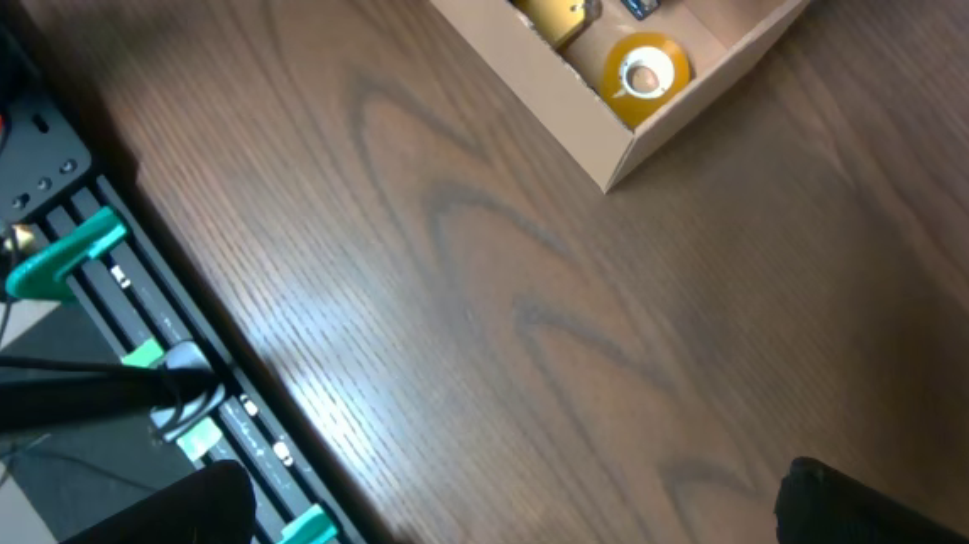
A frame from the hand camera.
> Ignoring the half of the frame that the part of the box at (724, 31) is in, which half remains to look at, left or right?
left
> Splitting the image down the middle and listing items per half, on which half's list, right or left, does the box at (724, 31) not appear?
left
